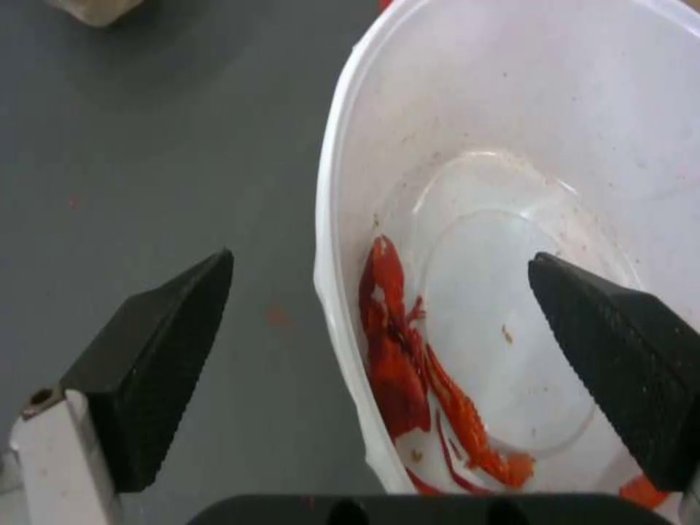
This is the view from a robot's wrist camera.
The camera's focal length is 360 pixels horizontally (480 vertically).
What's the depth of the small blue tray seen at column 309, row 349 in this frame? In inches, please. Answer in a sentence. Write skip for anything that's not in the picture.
skip
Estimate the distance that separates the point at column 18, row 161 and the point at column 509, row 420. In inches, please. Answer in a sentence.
My estimate is 12 inches.
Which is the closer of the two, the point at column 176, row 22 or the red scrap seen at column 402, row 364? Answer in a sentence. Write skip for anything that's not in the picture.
Pretty sure it's the red scrap seen at column 402, row 364.
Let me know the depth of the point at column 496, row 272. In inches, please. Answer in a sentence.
It's 9 inches away.
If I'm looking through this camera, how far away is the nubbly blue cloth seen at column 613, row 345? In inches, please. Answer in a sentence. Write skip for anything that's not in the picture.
skip
